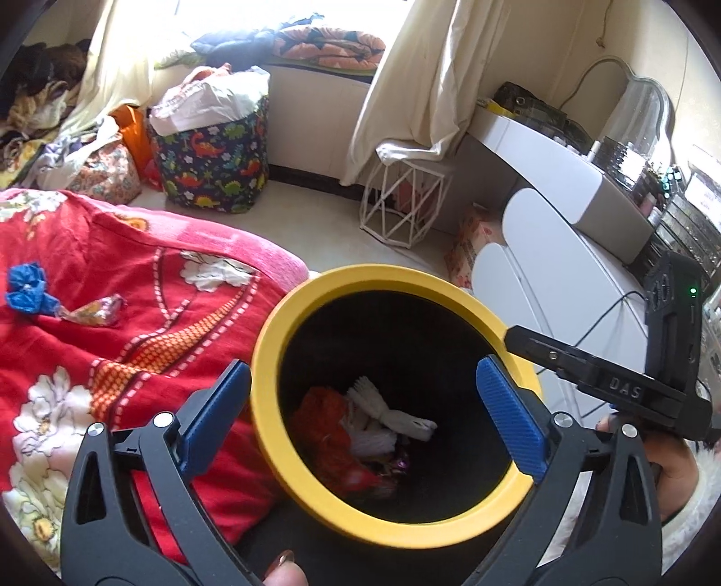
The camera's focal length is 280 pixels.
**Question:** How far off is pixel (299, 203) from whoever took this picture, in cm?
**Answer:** 132.2 centimeters.

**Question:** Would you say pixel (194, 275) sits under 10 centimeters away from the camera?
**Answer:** No.

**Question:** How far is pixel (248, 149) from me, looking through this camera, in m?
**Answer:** 0.964 meters.

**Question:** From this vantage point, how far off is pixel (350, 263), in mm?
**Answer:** 1119 millimeters.

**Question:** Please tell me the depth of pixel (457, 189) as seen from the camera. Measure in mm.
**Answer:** 1288 millimeters.

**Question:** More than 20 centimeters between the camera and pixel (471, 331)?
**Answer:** Yes.

